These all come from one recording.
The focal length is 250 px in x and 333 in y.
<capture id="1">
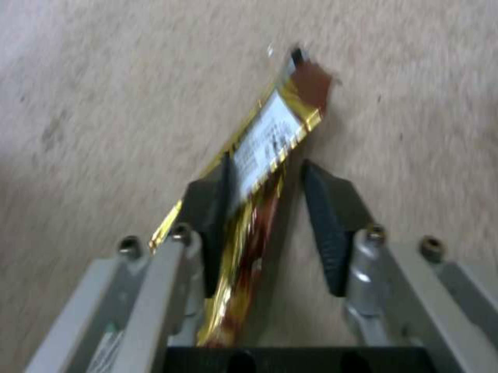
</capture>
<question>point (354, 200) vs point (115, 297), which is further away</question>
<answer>Point (354, 200)</answer>
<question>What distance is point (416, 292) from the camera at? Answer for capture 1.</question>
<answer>6.1 centimetres</answer>
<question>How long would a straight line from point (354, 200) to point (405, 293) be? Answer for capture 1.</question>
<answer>3.4 centimetres</answer>
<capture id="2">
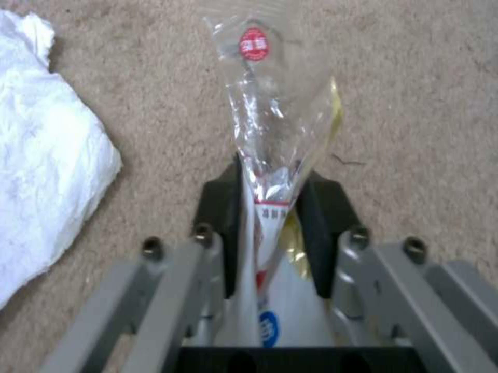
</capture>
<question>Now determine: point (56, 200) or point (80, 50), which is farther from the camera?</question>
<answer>Point (80, 50)</answer>
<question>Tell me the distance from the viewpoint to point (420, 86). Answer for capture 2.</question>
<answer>16.1 centimetres</answer>
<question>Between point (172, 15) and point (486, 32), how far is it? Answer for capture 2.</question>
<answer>22.5 centimetres</answer>
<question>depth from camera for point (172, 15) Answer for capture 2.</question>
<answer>18.4 centimetres</answer>
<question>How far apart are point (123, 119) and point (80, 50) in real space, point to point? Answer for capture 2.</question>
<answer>5.8 centimetres</answer>
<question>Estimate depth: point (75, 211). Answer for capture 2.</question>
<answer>11.8 centimetres</answer>
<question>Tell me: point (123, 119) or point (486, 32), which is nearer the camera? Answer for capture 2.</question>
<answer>Point (123, 119)</answer>
